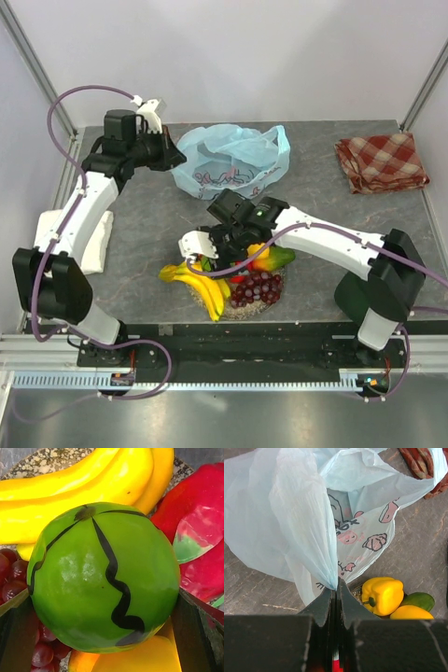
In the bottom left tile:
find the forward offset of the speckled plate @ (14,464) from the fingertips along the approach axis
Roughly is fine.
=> 13 centimeters ahead.
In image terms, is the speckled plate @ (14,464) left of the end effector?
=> Yes.
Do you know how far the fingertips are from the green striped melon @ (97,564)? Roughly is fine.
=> Looks like 5 centimeters.
